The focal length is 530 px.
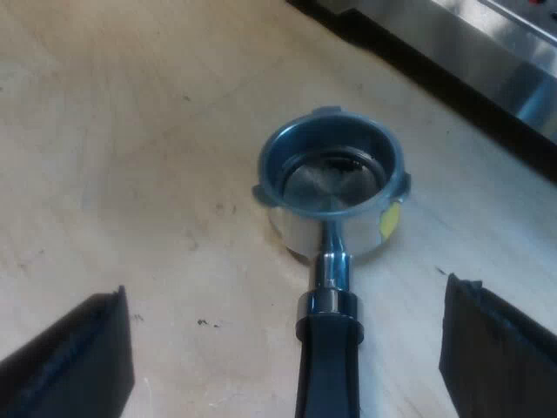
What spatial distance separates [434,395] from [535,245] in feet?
0.29

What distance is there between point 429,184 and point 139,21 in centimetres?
20.1

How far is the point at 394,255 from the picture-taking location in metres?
0.24

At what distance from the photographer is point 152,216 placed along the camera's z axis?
0.25 metres

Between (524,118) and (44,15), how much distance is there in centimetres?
28.1

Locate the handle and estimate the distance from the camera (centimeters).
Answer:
(325,357), 18.3 centimeters

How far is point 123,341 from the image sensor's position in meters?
0.10

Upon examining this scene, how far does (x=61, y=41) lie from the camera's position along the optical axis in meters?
0.32

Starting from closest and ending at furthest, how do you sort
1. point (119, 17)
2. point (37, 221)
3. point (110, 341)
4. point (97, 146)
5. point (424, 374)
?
point (110, 341)
point (424, 374)
point (37, 221)
point (97, 146)
point (119, 17)

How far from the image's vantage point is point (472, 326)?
102 mm

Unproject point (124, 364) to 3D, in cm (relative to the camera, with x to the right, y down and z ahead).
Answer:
(-2.9, 2.7, 9.8)

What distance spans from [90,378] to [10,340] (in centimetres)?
15.9

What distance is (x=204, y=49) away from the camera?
31.3cm

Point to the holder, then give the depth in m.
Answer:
[335,188], 0.240 m

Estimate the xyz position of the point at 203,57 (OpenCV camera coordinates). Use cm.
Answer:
(-4.8, -9.3, 30.9)

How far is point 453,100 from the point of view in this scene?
0.29 m

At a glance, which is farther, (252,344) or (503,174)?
(503,174)

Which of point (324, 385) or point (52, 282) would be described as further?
point (52, 282)

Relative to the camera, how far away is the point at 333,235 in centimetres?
20.8
